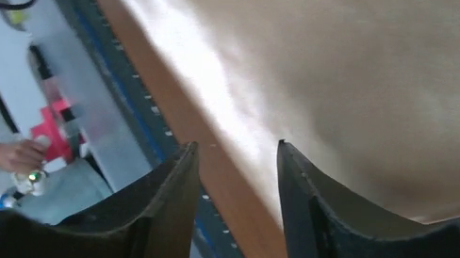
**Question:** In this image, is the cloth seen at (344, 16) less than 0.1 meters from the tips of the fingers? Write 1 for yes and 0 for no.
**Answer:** 1

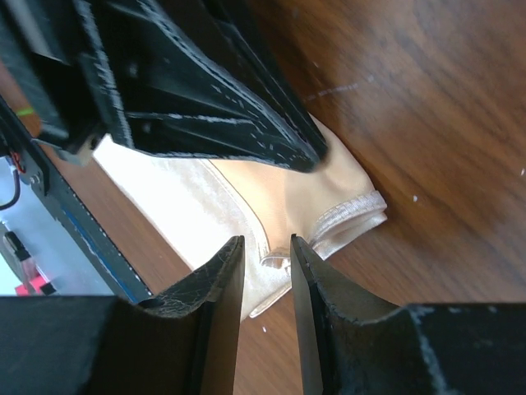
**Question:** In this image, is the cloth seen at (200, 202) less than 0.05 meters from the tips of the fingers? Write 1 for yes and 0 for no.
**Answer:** 0

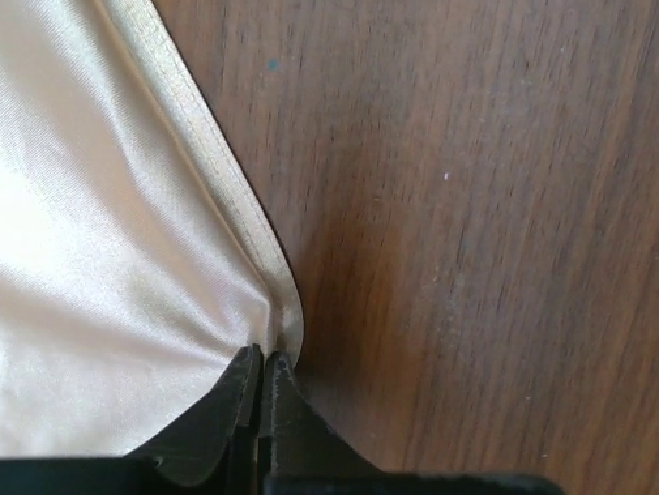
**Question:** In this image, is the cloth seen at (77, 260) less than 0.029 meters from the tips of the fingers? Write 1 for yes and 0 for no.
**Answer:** 0

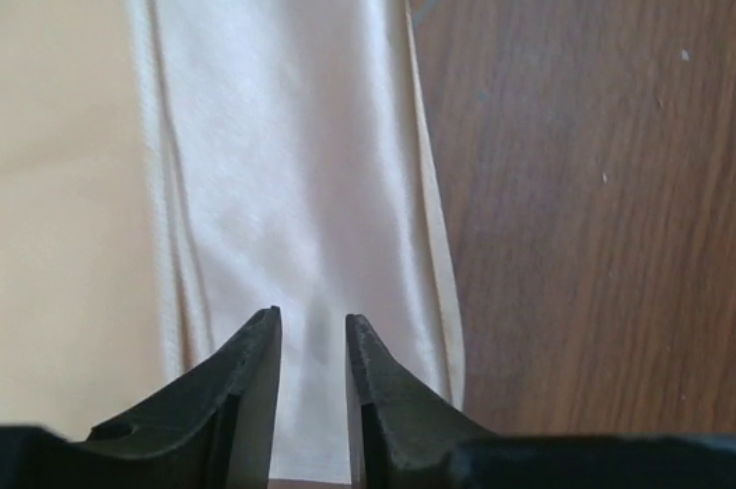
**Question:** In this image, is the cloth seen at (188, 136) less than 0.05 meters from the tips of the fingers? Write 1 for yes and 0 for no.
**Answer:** 0

